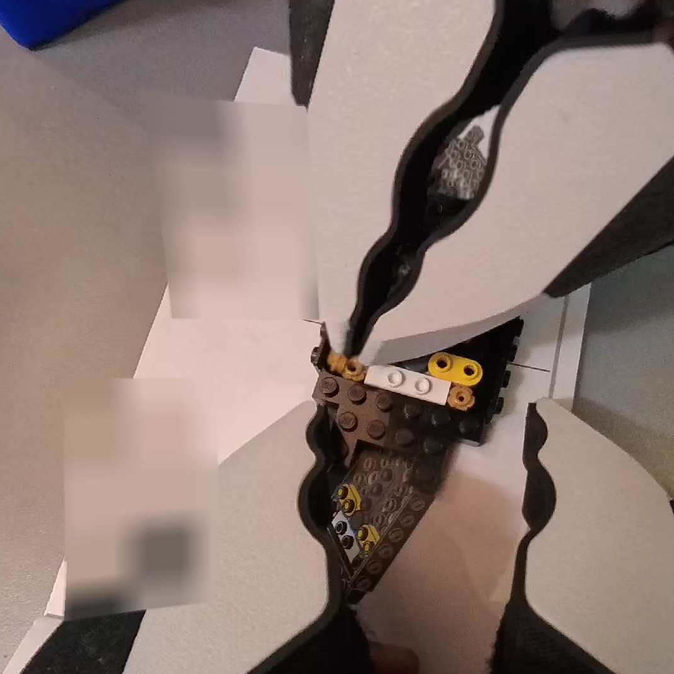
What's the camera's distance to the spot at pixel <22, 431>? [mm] Roughly 162 millimetres
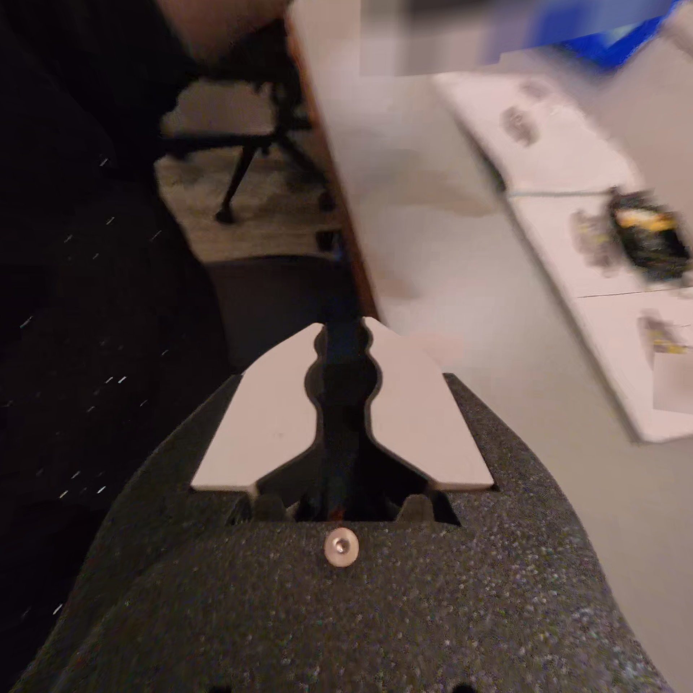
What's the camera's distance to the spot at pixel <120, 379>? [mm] Roughly 151 millimetres
